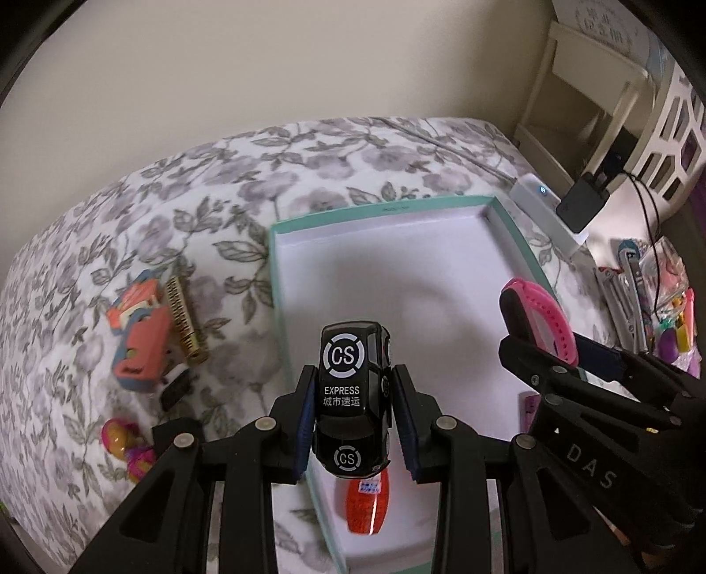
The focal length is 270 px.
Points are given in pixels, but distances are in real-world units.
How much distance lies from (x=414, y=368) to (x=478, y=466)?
14.2cm

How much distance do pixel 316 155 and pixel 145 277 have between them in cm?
24.8

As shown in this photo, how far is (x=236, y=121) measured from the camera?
328 mm

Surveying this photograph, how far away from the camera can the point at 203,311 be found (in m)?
0.22

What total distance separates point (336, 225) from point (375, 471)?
20.0 centimetres

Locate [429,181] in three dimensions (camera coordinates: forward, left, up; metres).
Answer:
(0.290, -0.093, 0.145)

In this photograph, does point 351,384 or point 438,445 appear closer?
point 438,445

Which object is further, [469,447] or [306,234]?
[306,234]

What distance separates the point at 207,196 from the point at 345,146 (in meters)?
0.19

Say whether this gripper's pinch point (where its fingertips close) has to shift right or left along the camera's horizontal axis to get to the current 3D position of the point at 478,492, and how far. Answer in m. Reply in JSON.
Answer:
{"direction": "right", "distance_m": 0.030}

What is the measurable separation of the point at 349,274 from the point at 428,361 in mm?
97

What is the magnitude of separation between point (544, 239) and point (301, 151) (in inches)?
12.95

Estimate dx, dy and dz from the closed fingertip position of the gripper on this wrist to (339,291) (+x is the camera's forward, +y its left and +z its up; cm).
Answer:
(9.2, 1.0, 4.4)

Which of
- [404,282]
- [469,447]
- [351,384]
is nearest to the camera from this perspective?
[469,447]

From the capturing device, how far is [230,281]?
22.9 centimetres

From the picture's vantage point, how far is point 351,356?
0.10 m

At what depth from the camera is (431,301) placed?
220 millimetres

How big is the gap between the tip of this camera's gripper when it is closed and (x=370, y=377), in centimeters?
3.1

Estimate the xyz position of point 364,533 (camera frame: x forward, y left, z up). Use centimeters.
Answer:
(12.9, -0.8, -14.9)

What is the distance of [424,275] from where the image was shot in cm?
23.1

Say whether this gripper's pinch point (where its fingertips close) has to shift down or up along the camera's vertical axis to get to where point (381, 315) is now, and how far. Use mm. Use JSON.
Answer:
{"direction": "up", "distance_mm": 25}

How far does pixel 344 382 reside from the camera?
3.94 inches

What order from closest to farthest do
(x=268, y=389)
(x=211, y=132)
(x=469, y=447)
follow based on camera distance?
1. (x=469, y=447)
2. (x=268, y=389)
3. (x=211, y=132)

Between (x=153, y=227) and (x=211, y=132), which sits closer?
(x=153, y=227)

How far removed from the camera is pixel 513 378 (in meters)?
0.19

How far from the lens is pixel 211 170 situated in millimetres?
303

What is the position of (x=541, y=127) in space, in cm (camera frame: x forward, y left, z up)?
(38.5, -41.0, 38.0)
